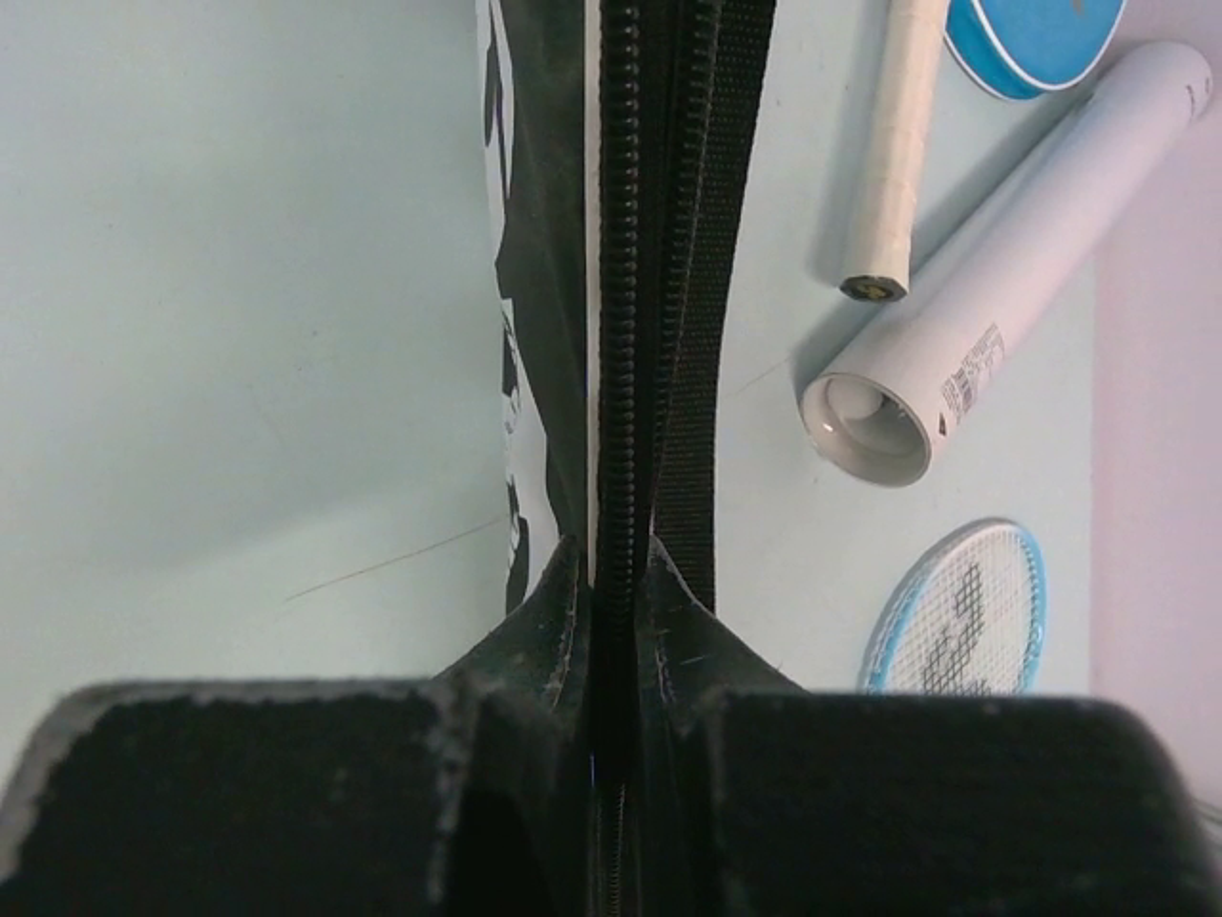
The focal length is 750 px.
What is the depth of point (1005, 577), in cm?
52.3
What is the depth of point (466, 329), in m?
0.251
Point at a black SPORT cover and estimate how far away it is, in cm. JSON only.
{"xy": [621, 249], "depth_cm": 9.8}
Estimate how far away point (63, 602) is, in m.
0.193
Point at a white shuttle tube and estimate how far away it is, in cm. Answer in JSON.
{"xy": [995, 287], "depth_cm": 35.2}
